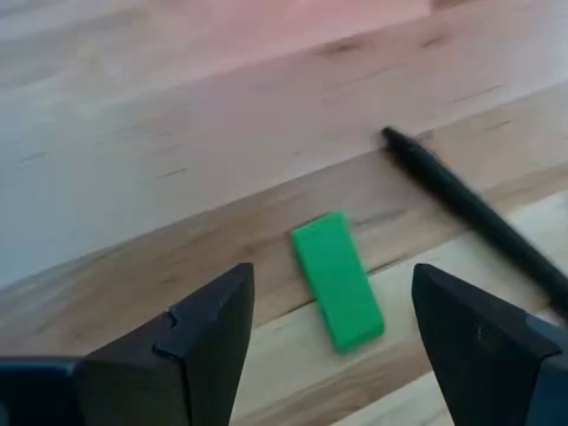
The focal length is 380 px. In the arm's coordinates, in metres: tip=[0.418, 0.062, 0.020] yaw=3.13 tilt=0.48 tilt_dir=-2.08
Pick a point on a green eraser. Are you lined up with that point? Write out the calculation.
Green eraser: at (337, 282)
Going straight down, the gripper lands at: (316, 275)
Gap right in the picture: about 0.008 m
Gap up in the picture: about -0.003 m
Picture right, in the arm's axes = (cos(yaw), sin(yaw)) = (cos(3.13), sin(3.13)) = (-1.000, 0.012)
Picture up, in the arm's axes = (-sin(yaw), cos(yaw)) = (-0.012, -1.000)
Move = gap right * picture right + gap up * picture up = 0.008 * (-1.000, 0.012) + (-0.003) * (-0.012, -1.000) = (-0.008, 0.003) m
New position = tip + move = (0.418, 0.062) + (-0.008, 0.003) = (0.410, 0.065) m
Length of the move = sqrt((-0.008)^2 + 0.003^2) = 0.009 m
Lined up (within 0.02 m)? 0.009 < 0.02, so yes
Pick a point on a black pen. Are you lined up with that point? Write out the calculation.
Black pen: at (504, 238)
Going straight down, the gripper lands at: (316, 275)
Gap right in the picture: about 0.078 m
Gap up in the picture: about 0.013 m
Picture right, in the arm's axes = (cos(yaw), sin(yaw)) = (cos(3.13), sin(3.13)) = (-1.000, 0.012)
Picture up, in the arm's axes = (-sin(yaw), cos(yaw)) = (-0.012, -1.000)
Move = gap right * picture right + gap up * picture up = 0.078 * (-1.000, 0.012) + 0.013 * (-0.012, -1.000) = (-0.078, -0.012) m
New position = tip + move = (0.418, 0.062) + (-0.078, -0.012) = (0.340, 0.050) m
Length of the move = sqrt((-0.078)^2 + (-0.012)^2) = 0.079 m
Lined up (within 0.02 m)? 0.079 >= 0.02, so no
